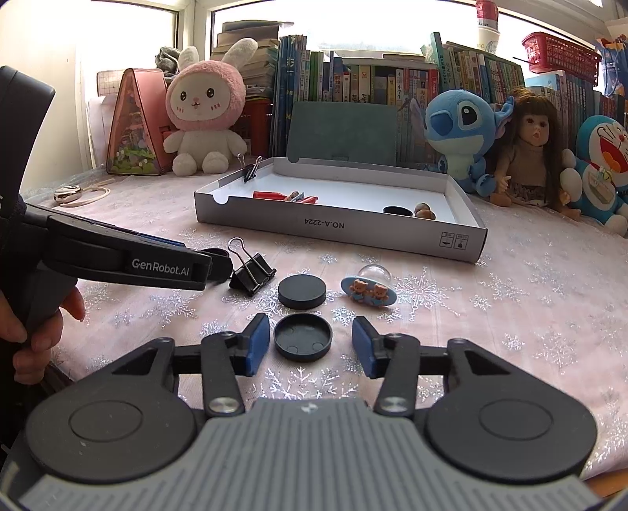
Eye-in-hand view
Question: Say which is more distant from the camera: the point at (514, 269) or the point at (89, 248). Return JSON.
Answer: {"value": "point at (514, 269)"}

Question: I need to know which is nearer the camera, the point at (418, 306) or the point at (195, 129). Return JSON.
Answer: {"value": "point at (418, 306)"}

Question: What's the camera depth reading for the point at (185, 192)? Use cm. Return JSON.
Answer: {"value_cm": 41.1}

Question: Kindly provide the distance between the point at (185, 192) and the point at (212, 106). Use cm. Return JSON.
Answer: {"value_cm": 19.2}

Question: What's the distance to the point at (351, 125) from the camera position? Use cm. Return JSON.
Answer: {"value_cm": 53.6}

